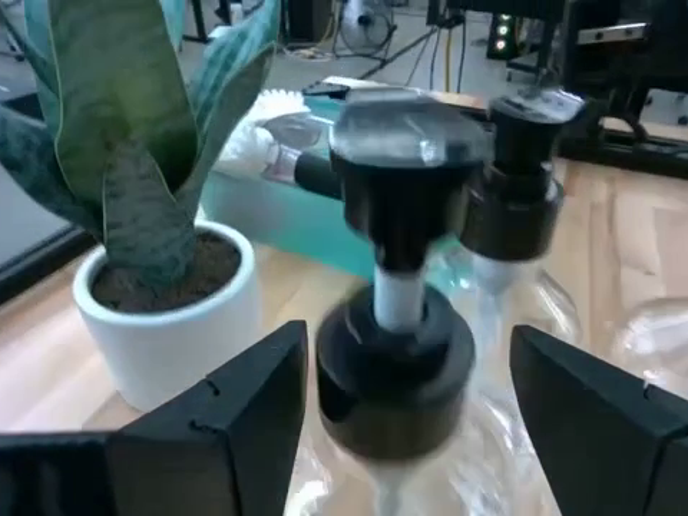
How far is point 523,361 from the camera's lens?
0.094m

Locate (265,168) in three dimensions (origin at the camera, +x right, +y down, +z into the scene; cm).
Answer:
(-6.0, -6.9, 36.4)

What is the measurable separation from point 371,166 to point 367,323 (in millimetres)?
35

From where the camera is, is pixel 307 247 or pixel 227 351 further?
pixel 307 247

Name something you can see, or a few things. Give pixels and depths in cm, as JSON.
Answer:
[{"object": "bottle", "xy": [396, 346], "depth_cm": 9.4}]

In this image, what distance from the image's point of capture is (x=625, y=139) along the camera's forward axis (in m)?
0.540

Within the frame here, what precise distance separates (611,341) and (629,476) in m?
0.292

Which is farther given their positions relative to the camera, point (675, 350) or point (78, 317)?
point (78, 317)

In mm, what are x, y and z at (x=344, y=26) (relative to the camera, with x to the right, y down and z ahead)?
(11, -2023, 4061)

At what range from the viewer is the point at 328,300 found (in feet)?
1.153

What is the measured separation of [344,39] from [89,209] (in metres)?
4.354

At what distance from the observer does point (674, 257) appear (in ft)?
1.273

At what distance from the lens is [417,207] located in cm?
8.0

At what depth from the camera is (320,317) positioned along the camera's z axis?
1.107ft

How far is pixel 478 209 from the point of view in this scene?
0.141 metres

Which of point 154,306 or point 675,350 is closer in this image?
point 675,350

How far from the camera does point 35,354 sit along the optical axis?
0.316 meters

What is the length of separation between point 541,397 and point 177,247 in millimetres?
200
